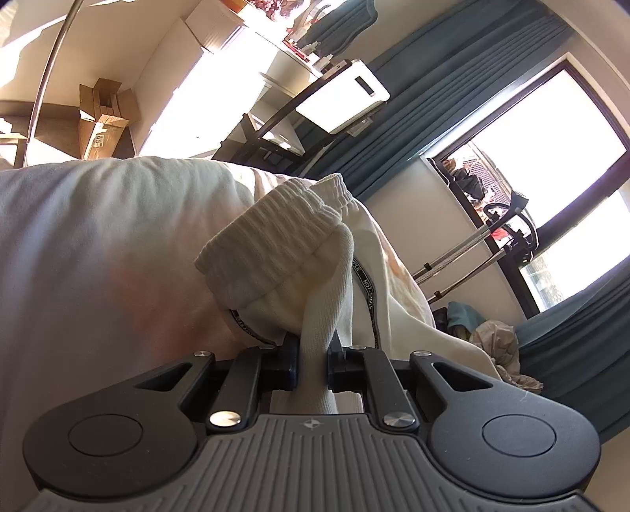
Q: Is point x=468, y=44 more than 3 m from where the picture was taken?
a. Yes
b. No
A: b
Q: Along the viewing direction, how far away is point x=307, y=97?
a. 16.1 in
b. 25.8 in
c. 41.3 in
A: c
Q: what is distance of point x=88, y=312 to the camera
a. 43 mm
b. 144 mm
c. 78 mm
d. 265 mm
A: b
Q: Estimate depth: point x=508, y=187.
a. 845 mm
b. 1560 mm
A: b
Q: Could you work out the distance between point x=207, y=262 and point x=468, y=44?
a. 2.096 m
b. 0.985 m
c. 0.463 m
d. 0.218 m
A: a
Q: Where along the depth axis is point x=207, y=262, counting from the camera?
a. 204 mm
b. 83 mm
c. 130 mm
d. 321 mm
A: c
